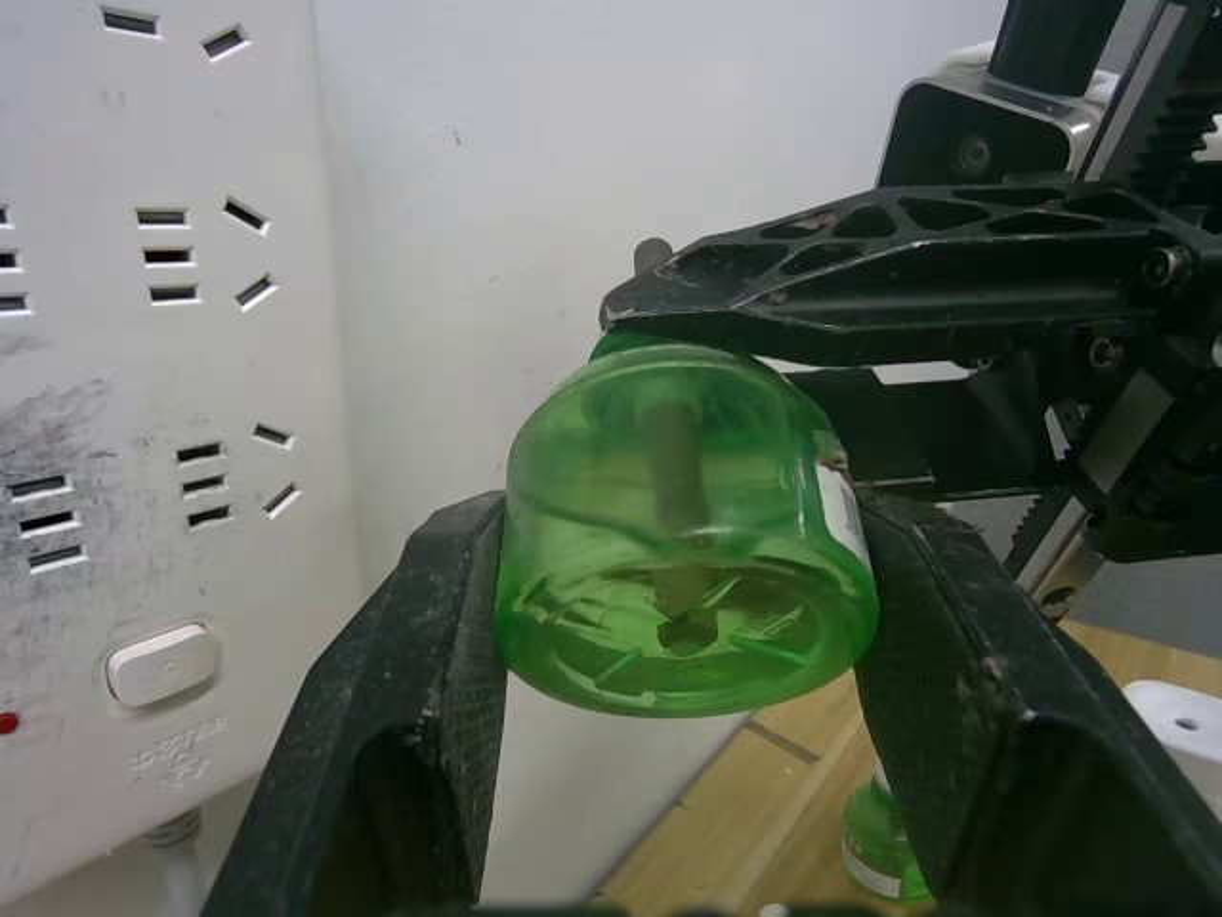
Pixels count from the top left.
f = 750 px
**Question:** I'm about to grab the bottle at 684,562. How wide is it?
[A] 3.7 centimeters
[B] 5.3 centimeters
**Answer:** A

